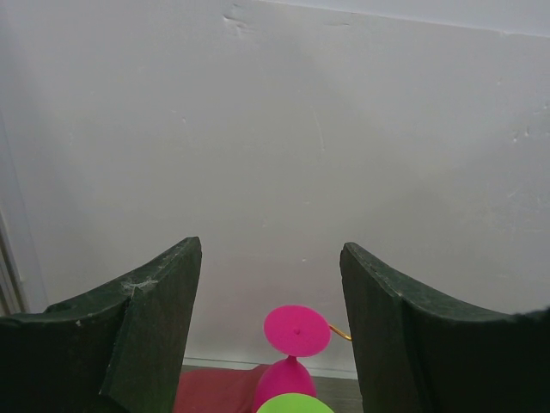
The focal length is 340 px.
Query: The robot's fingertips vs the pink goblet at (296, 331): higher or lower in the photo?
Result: In the photo, the robot's fingertips appear higher than the pink goblet at (296, 331).
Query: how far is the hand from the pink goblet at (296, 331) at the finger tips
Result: 10.1 in, roughly.
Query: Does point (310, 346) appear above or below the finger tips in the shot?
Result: Point (310, 346) appears below the finger tips in the shot.
